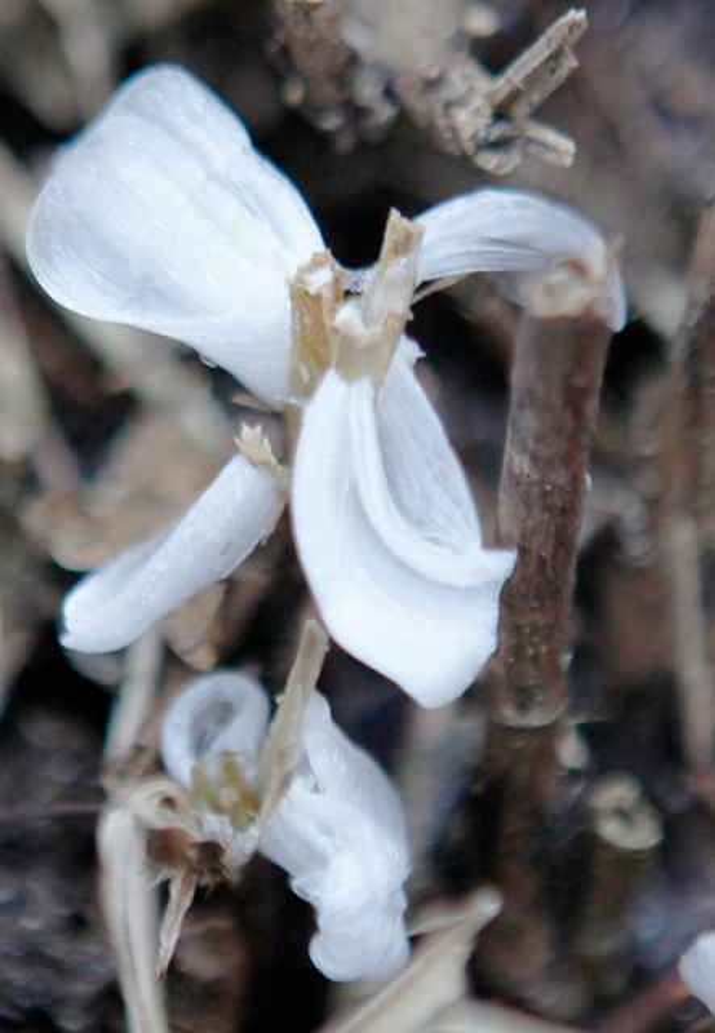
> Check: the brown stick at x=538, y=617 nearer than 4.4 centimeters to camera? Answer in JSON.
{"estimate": false}
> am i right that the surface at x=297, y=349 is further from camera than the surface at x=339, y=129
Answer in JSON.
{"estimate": false}
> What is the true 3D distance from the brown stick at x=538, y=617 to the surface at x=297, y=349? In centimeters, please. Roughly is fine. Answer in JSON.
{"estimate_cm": 2}
